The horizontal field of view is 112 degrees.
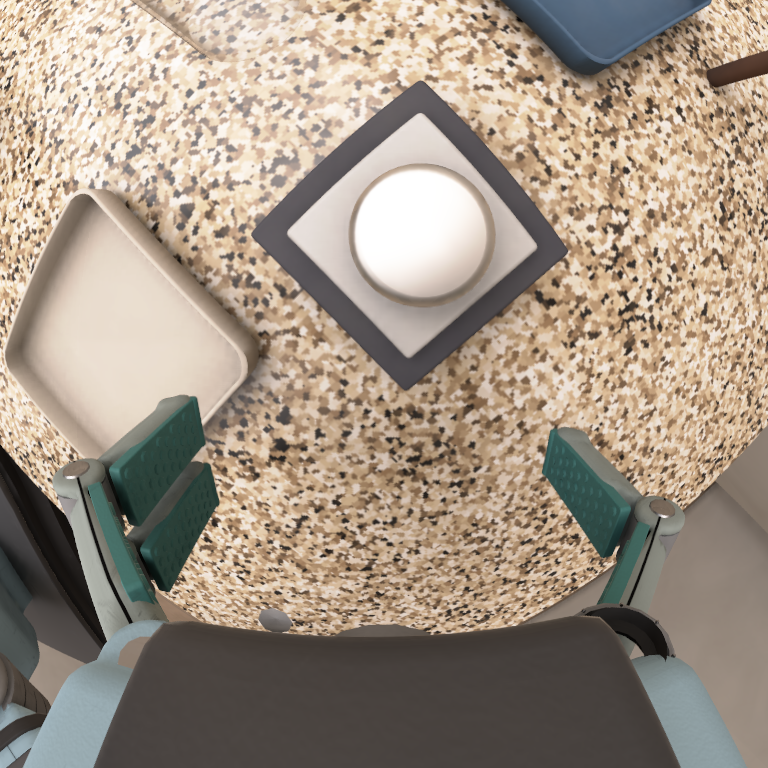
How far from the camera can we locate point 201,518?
0.119 m

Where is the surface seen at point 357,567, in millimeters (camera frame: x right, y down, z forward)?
(-20, 138, 273)

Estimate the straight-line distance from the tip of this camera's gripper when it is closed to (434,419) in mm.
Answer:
101

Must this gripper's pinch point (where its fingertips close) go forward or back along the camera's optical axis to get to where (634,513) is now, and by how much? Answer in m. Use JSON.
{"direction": "back", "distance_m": 0.047}

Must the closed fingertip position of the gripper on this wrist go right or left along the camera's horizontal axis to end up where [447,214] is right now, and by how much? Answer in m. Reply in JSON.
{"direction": "right", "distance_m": 0.020}

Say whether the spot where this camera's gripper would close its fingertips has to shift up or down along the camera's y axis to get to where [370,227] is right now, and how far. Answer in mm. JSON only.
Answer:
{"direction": "up", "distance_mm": 69}

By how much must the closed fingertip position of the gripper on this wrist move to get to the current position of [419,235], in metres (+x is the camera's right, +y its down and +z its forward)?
(0.012, -0.067, -0.024)

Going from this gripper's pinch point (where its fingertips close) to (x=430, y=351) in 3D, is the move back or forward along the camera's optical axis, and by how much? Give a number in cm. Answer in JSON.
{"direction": "forward", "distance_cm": 2.4}

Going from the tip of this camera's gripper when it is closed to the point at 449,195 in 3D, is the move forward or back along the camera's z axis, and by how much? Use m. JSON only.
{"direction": "back", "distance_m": 0.029}

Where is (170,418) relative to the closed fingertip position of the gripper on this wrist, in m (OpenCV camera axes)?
(-0.061, -0.014, -0.026)

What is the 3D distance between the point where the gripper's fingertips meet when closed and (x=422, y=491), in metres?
0.127

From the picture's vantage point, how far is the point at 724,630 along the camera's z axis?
898 mm

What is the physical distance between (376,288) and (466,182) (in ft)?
0.136

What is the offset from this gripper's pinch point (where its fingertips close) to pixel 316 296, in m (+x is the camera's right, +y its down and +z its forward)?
(-0.024, -0.058, 0.015)

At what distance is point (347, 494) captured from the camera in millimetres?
247

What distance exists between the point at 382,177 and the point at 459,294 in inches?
1.62

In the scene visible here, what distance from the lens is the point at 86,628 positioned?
0.344m

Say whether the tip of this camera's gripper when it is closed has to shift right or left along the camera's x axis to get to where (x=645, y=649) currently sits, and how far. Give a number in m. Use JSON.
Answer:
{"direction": "right", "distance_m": 0.037}

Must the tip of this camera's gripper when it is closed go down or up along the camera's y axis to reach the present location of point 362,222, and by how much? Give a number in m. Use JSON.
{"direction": "up", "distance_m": 0.070}

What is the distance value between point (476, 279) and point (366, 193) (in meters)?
0.041
